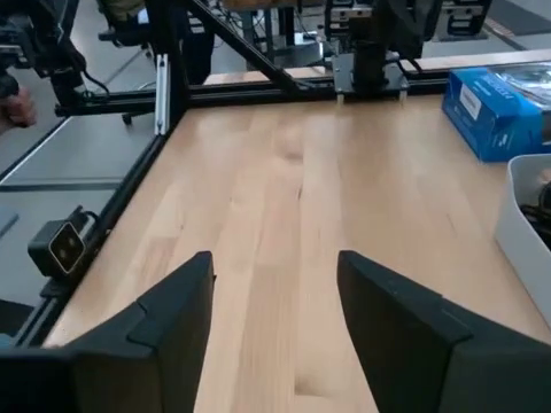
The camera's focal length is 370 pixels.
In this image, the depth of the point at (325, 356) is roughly 312 millimetres.
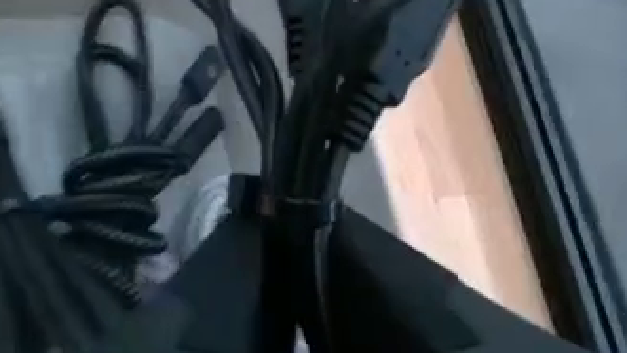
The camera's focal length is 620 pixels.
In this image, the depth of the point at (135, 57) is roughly 204 millimetres.
